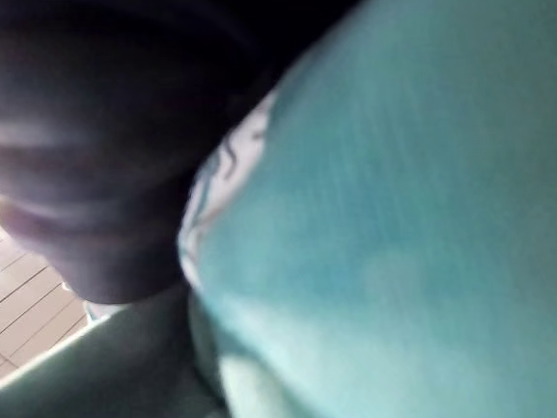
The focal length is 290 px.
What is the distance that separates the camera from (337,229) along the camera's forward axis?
6.7 centimetres

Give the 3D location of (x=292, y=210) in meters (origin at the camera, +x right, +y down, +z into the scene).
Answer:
(0.003, 0.001, 0.069)

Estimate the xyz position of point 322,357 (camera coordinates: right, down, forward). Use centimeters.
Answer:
(0.7, 2.3, 4.3)

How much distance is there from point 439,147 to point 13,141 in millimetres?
77

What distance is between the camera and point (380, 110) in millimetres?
66

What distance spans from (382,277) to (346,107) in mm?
39

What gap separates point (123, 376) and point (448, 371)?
0.07 m

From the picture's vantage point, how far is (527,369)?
0.06 metres

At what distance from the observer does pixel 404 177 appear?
63 mm

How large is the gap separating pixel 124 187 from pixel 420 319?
0.215ft

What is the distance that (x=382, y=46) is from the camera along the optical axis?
0.06 meters

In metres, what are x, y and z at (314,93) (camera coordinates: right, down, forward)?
(0.008, -0.027, 0.069)

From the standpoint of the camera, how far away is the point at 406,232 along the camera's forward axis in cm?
6.1

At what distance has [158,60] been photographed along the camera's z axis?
0.05 meters

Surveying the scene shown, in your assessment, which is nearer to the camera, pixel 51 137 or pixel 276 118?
pixel 51 137

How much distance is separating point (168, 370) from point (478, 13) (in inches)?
3.77

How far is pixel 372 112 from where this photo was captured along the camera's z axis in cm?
6.6

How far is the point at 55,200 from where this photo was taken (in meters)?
0.06
